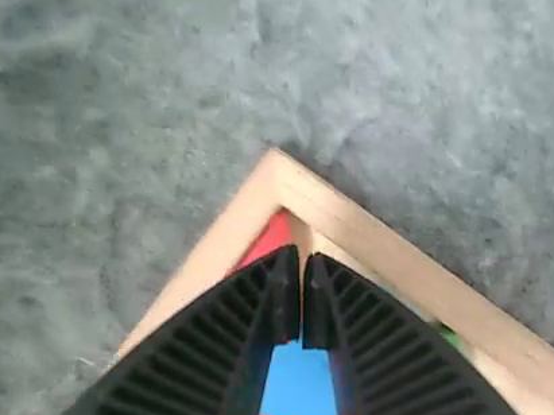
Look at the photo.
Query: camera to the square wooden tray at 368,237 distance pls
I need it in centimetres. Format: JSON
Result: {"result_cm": 14.3}
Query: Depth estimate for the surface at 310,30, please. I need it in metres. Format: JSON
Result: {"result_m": 0.145}
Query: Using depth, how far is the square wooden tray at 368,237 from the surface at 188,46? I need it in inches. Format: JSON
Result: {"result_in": 2.5}
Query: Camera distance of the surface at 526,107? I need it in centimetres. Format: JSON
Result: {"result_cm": 14.4}
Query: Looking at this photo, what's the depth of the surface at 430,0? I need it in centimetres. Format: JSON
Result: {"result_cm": 14.2}
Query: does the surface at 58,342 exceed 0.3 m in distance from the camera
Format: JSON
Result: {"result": false}
